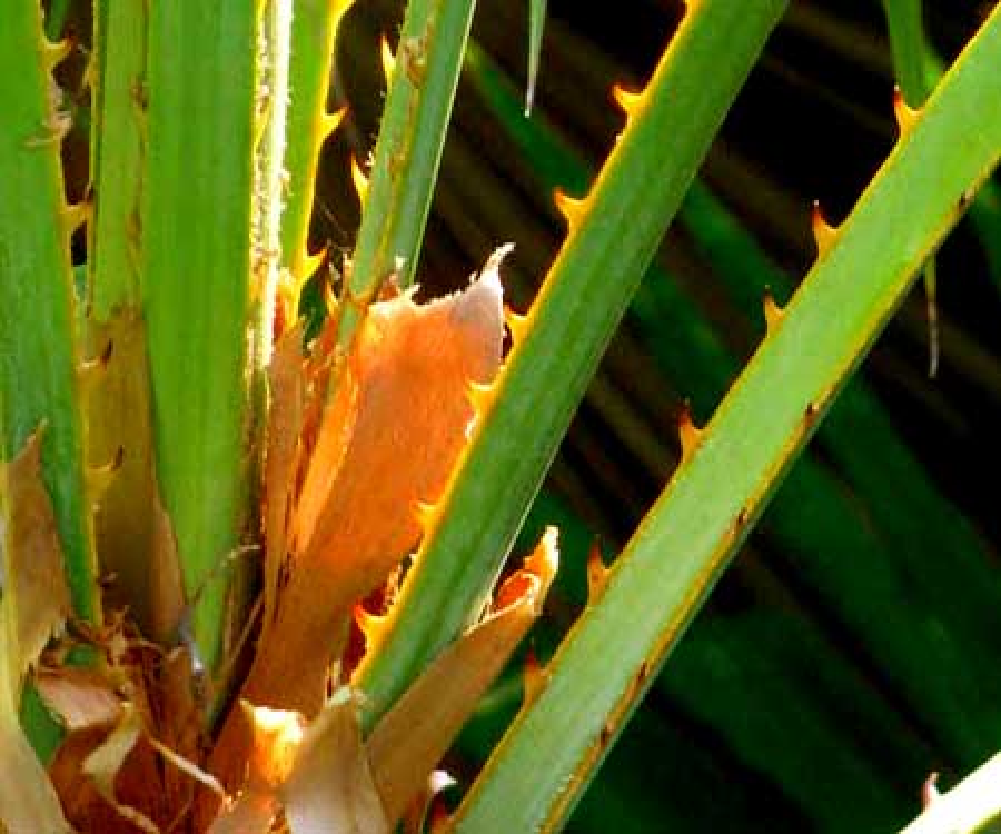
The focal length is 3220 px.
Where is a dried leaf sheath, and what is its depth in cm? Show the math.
Position in the image: (361, 483)
Edges: (223, 777), (494, 261)
Span in pixels = sqrt((494 - 223)^2 + (777 - 261)^2) = 583 px
Physical span ≈ 14.4 cm
Distance from the camera = focal length * physical span / span in pixels = 3220 * 14.4 / 583 = 79.5 cm
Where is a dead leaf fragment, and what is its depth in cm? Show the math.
Position in the image: (454, 686)
Edges: (379, 795), (554, 530)
Span in pixels = sqrt((554 - 379)^2 + (795 - 530)^2) = 318 px
Physical span ≈ 7.8 cm
Distance from the camera = focal length * physical span / span in pixels = 3220 * 7.8 / 318 = 79.0 cm
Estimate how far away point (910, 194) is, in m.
0.746
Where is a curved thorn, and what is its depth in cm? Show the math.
Position in the image: (595, 572)
Edges: (592, 603), (597, 541)
Span in pixels = sqrt((597 - 592)^2 + (603 - 541)^2) = 62 px
Physical span ≈ 1.5 cm
Distance from the camera = focal length * physical span / span in pixels = 3220 * 1.5 / 62 = 77.9 cm
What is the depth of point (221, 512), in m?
0.777
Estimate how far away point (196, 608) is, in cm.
78.3
